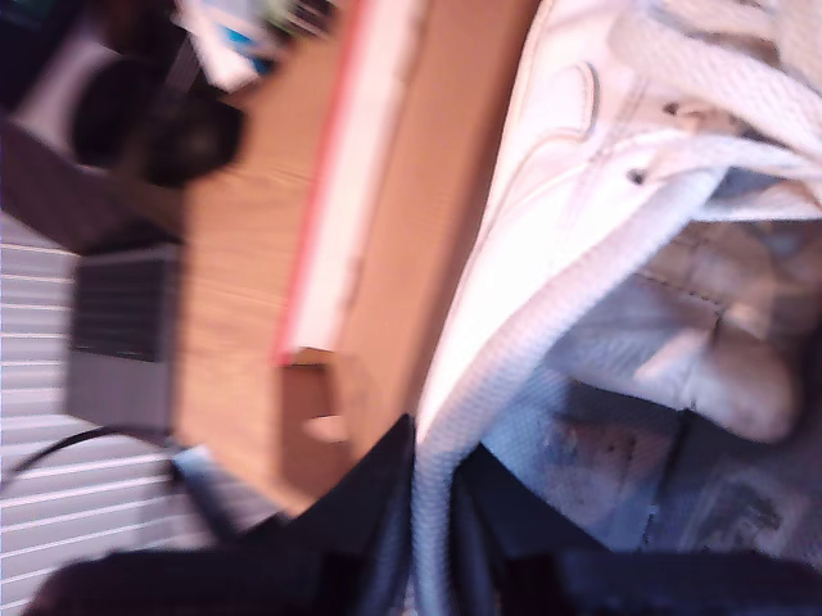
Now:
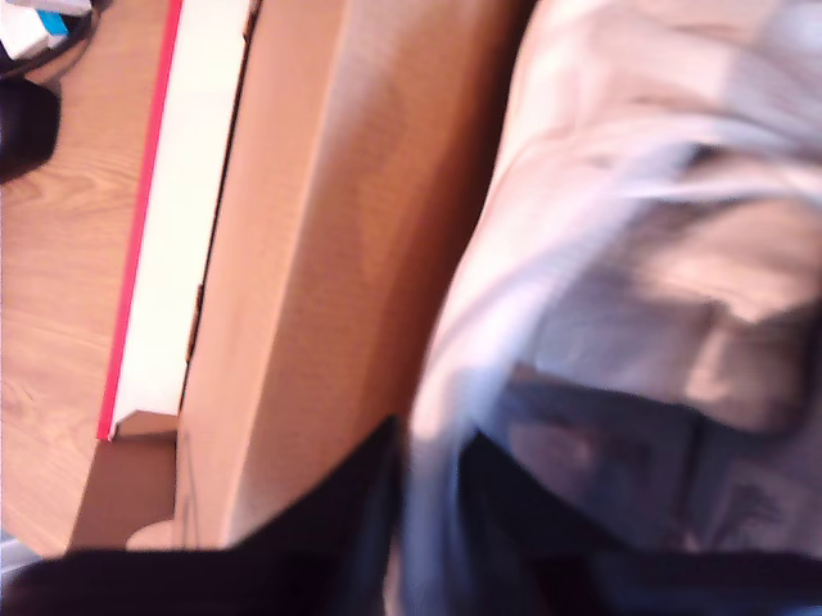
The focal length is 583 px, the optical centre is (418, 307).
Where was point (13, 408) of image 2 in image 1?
[202, 353]
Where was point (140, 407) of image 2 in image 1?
[310, 345]
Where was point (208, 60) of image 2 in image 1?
[376, 93]
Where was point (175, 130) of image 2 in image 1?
[349, 144]
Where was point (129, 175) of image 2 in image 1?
[304, 176]
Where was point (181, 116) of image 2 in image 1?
[354, 134]
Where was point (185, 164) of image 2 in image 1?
[354, 169]
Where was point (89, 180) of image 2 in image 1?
[270, 180]
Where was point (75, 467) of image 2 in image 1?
[253, 396]
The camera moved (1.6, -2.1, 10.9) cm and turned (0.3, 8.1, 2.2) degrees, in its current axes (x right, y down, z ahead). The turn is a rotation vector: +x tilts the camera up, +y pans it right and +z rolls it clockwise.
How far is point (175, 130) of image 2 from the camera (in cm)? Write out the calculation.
In image 1: (349, 144)
Lens distortion: small
Corrected for the turn = (349, 144) rotated by (-0.3, -8.1, -2.2) degrees = (257, 147)
Shift in x = 257 − 175 = 82 px
Pixels from centre = 257 − 418 = -161 px
Depth = (focal length × move right − pixels from centre × move ahead) / shift = (583 × 1.6 − (-161) × 10.9) / 82 = (932.8 − (-1754.9)) / 82 = 2687.7 / 82 = 32.8 cm
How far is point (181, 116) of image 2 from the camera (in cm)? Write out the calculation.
In image 1: (354, 134)
Lens distortion: small
Corrected for the turn = (354, 134) rotated by (-0.3, -8.1, -2.2) degrees = (262, 137)
Shift in x = 262 − 181 = 81 px
Pixels from centre = 262 − 418 = -156 px
Depth = (focal length × move right − pixels from centre × move ahead) / shift = (583 × 1.6 − (-156) × 10.9) / 81 = (932.8 − (-1700.4)) / 81 = 2633.2 / 81 = 32.5 cm
